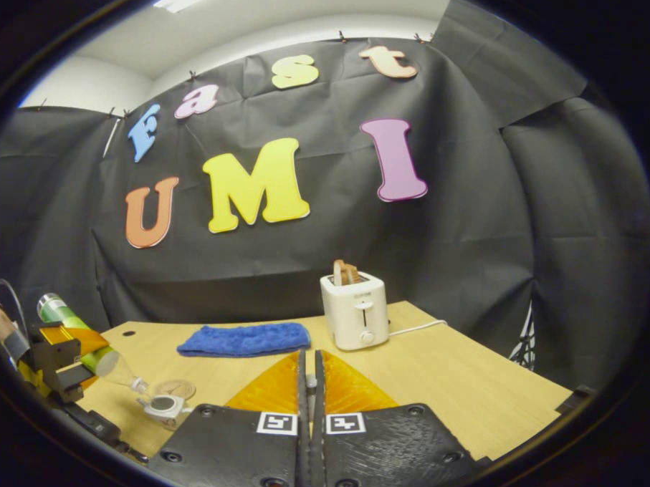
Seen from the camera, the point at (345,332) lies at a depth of 0.443m.
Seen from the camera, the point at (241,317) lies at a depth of 0.697m.
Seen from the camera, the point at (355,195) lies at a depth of 0.651m.
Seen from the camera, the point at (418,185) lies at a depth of 0.610m.
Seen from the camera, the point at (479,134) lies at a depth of 0.534m.
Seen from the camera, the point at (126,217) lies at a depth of 0.725m.
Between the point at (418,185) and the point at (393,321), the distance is 0.437m.
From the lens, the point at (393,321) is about 0.566m away.
